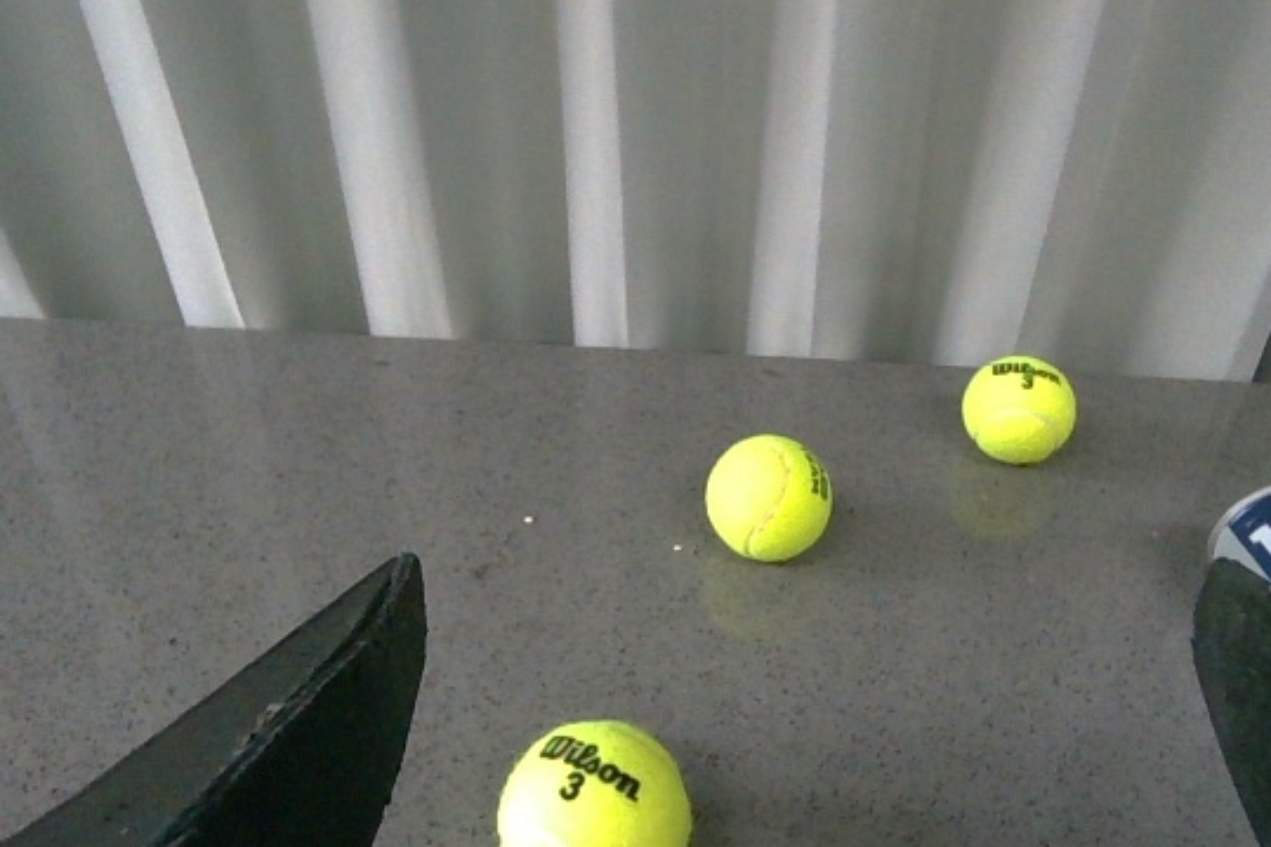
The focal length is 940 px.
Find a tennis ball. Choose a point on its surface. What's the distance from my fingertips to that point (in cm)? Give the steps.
Where the fingertips would meet: pixel (798, 596), depth ≈ 10.2 cm
Tennis ball: pixel (593, 810), depth ≈ 31.2 cm
Ahead = object depth − fingertip depth = 31.2 − 10.2 = 21.0 cm
Right of the fingertips ≈ -5.0 cm
Down from the fingertips ≈ 11.6 cm
Total distance = √(ahead² + right² + down²) = √(21.0² + (-5.0)² + 11.6²) = 24.5 cm
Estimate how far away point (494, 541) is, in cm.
51.3
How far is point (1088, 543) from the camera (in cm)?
54.1
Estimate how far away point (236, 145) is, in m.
0.642
